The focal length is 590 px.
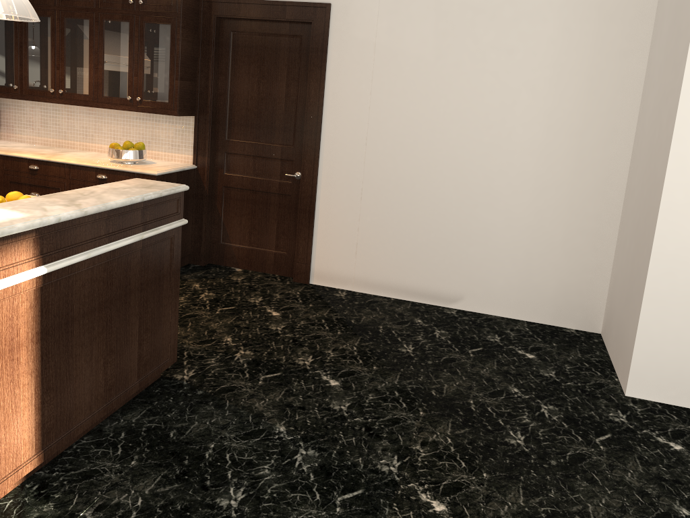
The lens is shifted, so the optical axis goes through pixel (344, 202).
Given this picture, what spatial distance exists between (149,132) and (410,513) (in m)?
4.04

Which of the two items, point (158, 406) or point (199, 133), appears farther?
point (199, 133)

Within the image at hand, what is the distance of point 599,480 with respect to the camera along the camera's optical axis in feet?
8.94

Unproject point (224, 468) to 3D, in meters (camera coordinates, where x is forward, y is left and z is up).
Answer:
(2.58, 0.52, -1.15)

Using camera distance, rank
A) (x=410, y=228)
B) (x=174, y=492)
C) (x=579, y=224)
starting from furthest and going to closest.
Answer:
(x=410, y=228) > (x=579, y=224) > (x=174, y=492)

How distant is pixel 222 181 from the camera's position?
209 inches

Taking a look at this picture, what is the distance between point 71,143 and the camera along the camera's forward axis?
18.4 feet

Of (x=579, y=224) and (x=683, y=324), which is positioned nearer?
(x=683, y=324)

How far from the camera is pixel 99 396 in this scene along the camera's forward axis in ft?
8.82

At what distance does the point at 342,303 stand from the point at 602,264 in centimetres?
200

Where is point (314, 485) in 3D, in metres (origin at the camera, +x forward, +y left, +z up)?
(2.52, 0.13, -1.20)

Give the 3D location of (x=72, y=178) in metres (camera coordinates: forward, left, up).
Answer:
(4.93, 2.26, 0.20)

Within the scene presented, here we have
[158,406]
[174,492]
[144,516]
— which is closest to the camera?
[144,516]

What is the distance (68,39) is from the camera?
509 centimetres

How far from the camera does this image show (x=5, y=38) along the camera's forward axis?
5260 mm

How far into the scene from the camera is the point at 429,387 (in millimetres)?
3471

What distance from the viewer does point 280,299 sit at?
4.70 metres

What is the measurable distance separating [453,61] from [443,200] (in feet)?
3.54

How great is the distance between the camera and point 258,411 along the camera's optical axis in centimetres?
306

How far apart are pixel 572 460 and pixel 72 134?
16.1 ft

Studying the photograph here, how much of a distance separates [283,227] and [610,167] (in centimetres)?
268

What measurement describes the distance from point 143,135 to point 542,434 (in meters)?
4.08

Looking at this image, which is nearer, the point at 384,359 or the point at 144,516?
the point at 144,516
